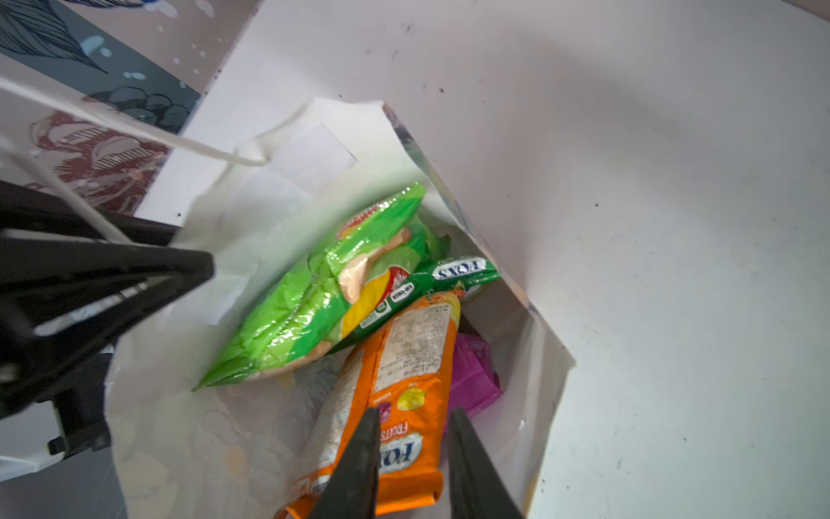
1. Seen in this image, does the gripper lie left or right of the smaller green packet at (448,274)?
left
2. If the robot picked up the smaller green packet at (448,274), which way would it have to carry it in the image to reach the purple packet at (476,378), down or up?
down
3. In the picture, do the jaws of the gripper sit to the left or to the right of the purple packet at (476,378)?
left
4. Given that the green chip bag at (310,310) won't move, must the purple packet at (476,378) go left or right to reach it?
left
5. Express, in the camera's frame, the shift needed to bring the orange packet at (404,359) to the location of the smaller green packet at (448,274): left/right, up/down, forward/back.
1.3 inches right, 1.8 inches up, 1.5 inches forward
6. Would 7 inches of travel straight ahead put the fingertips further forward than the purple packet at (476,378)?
yes
